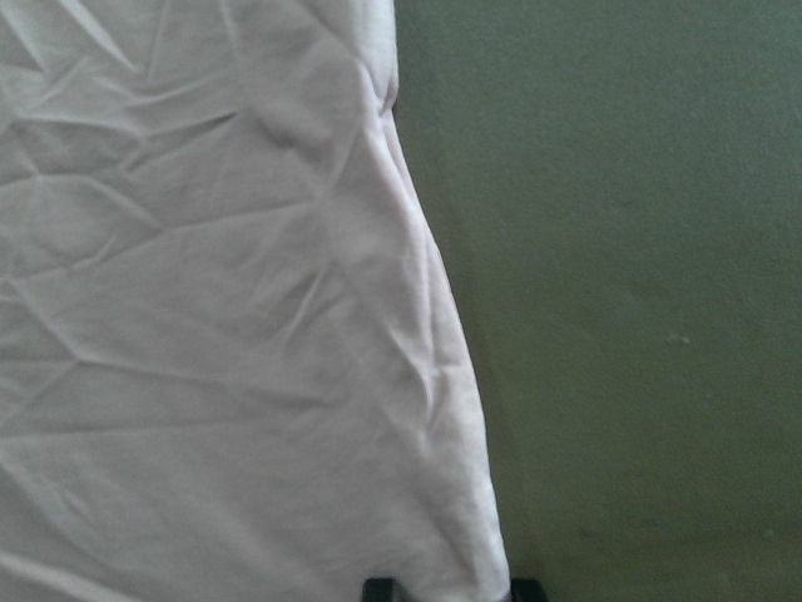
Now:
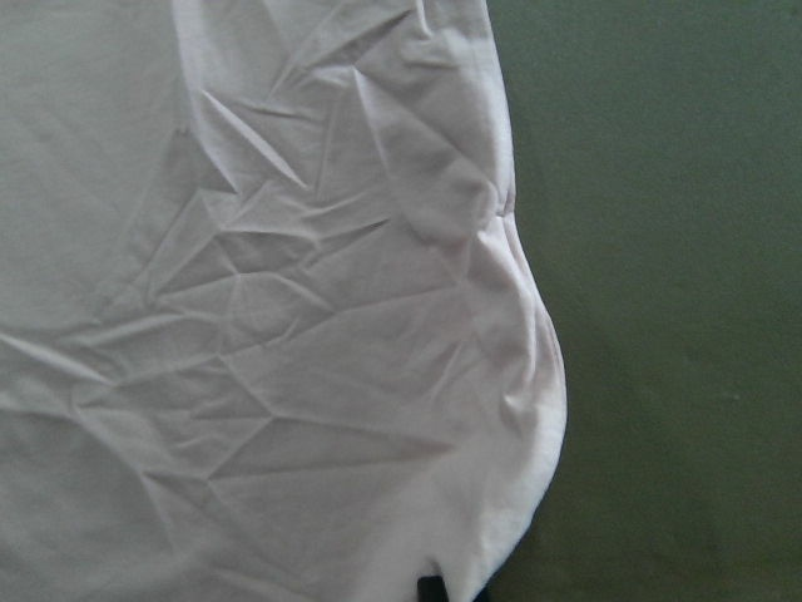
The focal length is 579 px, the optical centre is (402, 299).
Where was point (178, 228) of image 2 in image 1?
out of view
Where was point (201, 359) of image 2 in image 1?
out of view
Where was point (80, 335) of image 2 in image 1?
out of view
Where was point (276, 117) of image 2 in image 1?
out of view
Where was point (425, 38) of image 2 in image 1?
out of view
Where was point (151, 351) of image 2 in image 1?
out of view
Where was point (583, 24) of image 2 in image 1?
out of view
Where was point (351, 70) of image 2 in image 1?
out of view
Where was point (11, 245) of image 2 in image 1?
out of view
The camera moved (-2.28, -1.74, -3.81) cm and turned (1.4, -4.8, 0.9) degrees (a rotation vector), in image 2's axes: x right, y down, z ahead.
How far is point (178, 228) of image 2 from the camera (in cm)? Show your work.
In image 1: out of view, so can't triangulate
Depth by eye ≈ 19.7 cm
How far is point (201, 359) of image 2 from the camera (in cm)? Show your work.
In image 1: out of view, so can't triangulate
Depth by eye ≈ 19.0 cm
